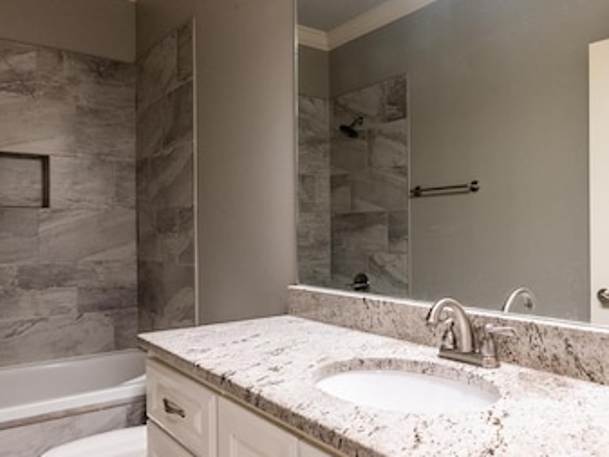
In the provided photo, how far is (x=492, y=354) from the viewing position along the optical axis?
108 centimetres

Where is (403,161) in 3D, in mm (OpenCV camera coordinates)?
(310, -205, 1580)

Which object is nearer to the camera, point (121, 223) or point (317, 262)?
point (317, 262)

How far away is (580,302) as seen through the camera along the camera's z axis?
3.50ft

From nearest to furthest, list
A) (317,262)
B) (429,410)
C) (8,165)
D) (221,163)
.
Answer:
(429,410) < (317,262) < (221,163) < (8,165)

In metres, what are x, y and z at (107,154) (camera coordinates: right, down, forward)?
(-1.16, -0.44, 3.09)

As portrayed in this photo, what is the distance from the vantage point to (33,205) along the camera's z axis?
9.47ft

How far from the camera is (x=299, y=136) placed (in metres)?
1.84

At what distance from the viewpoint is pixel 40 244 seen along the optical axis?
2875mm

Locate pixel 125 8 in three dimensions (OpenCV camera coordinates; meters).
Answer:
(-1.06, -1.31, 3.12)

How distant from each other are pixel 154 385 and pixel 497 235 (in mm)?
973

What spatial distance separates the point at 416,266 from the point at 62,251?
2.24 metres

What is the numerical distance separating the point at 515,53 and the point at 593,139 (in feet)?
1.03

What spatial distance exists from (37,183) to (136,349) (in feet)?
3.64

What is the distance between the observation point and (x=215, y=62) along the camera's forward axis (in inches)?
88.8

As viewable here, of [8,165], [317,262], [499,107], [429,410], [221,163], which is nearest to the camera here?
[429,410]

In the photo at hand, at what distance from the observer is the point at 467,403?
40.0 inches

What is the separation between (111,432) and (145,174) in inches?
59.0

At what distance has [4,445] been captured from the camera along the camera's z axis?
6.50 feet

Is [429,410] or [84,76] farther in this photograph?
[84,76]

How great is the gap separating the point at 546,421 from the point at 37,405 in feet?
6.55

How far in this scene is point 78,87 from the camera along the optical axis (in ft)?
9.83

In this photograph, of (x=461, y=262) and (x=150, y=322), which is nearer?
(x=461, y=262)
